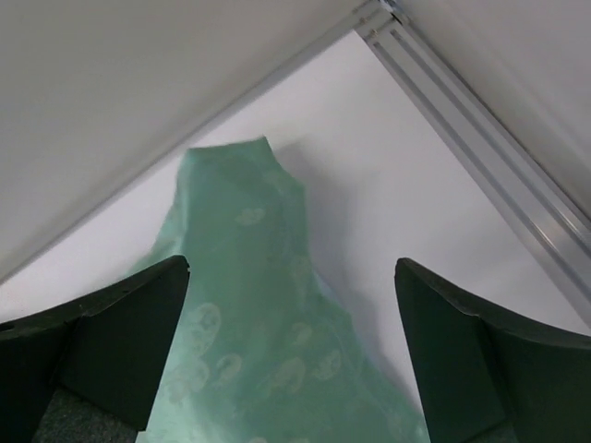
Query: Taking pixel (548,368) as the reference, how far behind it is pixel (271,263) in depth? I need it in m. A rough figure will do.
Result: 0.33 m
Query: Pixel (464,146) or pixel (288,85), farther from camera?
Result: Pixel (288,85)
Query: Which one's further back, pixel (25,329) or pixel (405,349)?
Result: Pixel (405,349)
Query: how far away is pixel (405,349) from pixel (271,263)
I need it in m. A rough figure will do.
Result: 0.19 m
Query: Estimate the distance from the camera to pixel (36,331). I need it in m. A rough figure will do.
Result: 0.07 m
